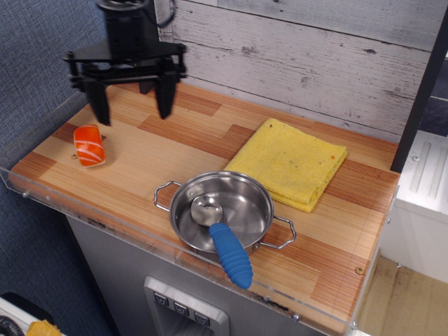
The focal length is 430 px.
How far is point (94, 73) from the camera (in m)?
0.359
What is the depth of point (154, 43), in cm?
37.5
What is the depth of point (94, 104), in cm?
37.1
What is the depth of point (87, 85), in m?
0.356
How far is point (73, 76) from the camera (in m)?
0.361
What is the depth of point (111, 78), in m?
0.368
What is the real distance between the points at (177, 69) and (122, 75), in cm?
4.9
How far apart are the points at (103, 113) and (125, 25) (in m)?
0.084
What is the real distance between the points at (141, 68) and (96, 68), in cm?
3.9
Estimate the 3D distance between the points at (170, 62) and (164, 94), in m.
0.029
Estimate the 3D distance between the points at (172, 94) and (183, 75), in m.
0.020
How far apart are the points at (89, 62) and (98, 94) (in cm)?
2.8
